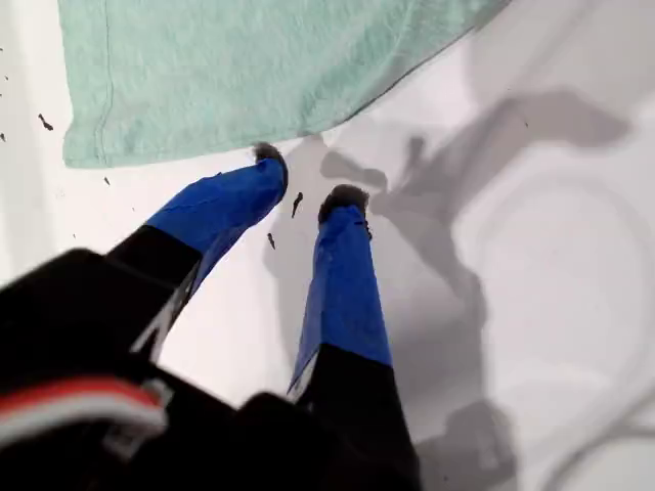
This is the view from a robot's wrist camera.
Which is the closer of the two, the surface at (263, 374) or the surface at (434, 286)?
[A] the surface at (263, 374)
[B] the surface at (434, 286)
[B]
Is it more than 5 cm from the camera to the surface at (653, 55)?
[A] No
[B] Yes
[B]
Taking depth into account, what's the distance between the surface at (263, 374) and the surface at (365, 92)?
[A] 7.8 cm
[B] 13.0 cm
[B]
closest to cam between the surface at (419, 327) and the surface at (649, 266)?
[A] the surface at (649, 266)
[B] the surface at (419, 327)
[A]
